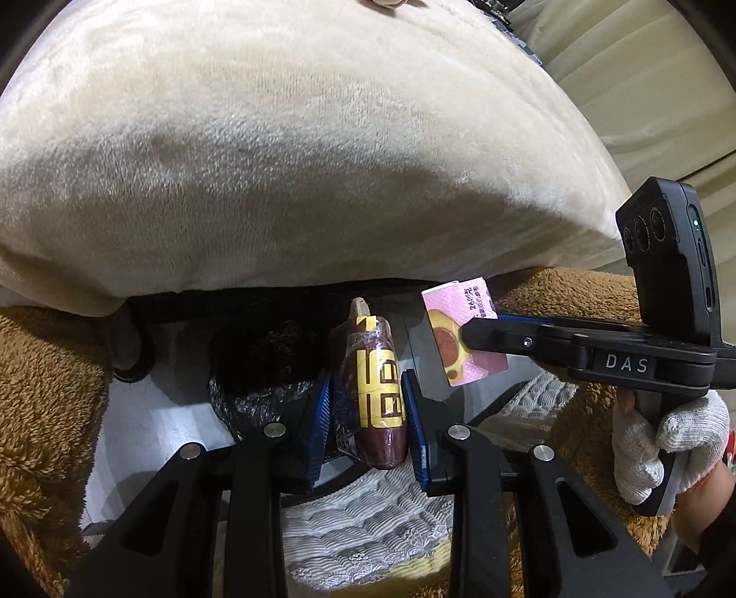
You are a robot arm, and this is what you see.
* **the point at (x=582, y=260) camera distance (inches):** 15.2
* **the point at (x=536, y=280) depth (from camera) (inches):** 12.8
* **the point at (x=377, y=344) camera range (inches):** 3.6
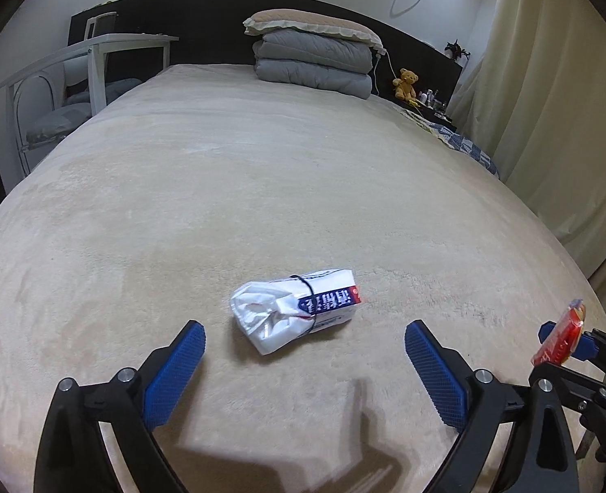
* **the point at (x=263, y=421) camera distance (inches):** 4.4
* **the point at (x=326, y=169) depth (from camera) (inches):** 13.0
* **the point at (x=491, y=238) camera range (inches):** 12.9
